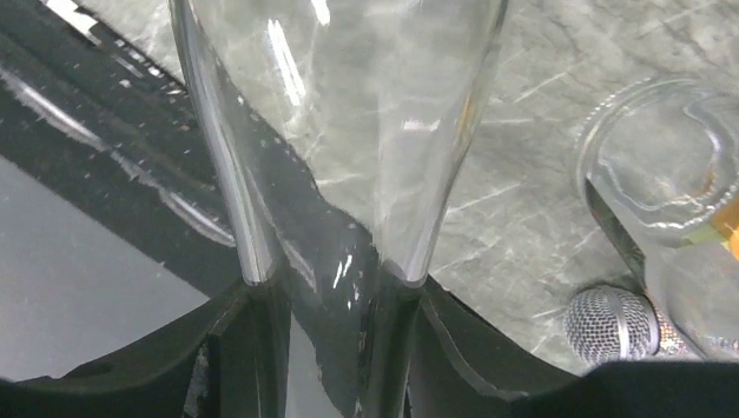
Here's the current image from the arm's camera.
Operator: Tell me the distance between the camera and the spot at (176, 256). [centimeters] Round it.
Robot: 35 centimeters
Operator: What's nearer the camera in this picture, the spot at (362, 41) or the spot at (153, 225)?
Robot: the spot at (362, 41)
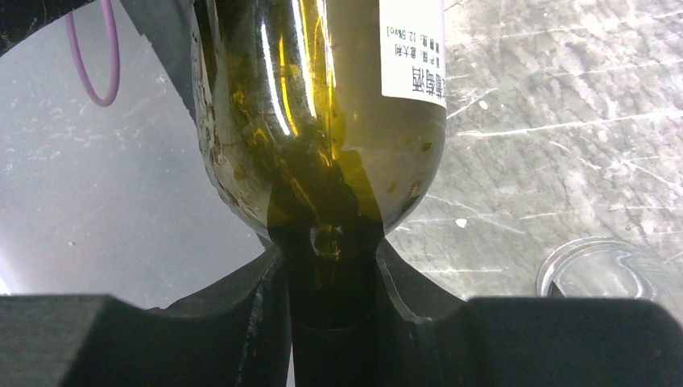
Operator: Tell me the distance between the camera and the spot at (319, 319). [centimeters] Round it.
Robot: 11 centimeters
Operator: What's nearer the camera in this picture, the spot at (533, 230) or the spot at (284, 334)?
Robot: the spot at (284, 334)
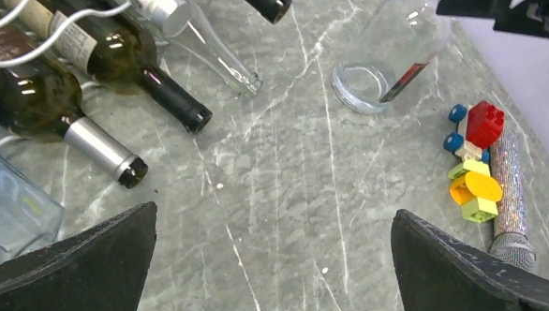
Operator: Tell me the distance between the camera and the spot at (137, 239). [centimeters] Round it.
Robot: 13 centimeters
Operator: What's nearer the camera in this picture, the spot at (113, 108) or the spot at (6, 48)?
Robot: the spot at (6, 48)
